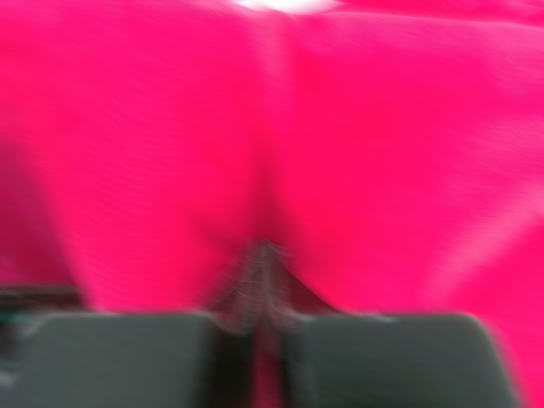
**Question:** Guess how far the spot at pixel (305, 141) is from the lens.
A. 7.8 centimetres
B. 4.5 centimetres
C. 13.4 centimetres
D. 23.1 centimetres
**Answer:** C.

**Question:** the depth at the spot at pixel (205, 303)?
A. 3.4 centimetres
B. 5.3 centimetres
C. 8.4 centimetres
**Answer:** C.

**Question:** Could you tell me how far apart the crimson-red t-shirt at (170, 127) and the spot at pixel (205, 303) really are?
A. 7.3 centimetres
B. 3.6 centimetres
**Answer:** A.

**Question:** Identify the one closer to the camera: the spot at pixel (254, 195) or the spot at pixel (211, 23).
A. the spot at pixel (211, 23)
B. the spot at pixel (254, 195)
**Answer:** A.

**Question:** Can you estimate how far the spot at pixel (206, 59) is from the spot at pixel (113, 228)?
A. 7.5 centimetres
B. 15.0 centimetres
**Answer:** A.

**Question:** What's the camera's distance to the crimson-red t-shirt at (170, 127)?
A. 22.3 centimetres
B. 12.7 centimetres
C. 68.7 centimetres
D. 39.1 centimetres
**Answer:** B.

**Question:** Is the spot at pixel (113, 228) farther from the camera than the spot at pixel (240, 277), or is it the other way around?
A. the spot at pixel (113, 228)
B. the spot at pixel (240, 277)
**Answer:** A.

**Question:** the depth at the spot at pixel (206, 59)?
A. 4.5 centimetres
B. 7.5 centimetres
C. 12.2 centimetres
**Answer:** C.

